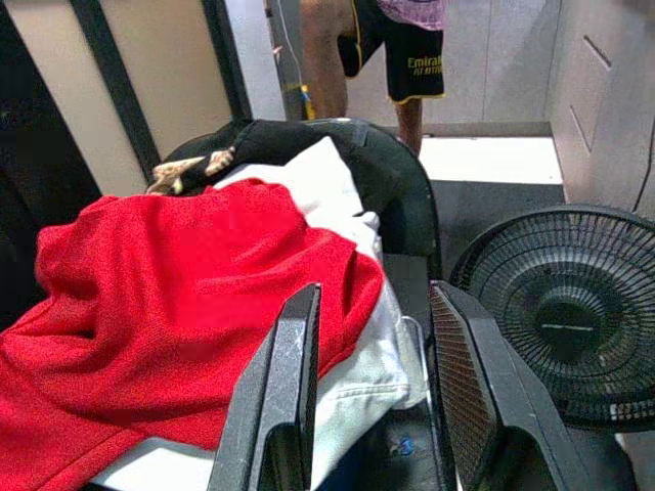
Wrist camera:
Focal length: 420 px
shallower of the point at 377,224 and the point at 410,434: The point at 377,224
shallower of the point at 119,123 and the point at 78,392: The point at 78,392
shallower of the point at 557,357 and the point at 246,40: The point at 557,357
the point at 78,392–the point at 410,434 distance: 42.2 cm
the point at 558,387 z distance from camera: 56.6 cm
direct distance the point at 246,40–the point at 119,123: 41.2 cm
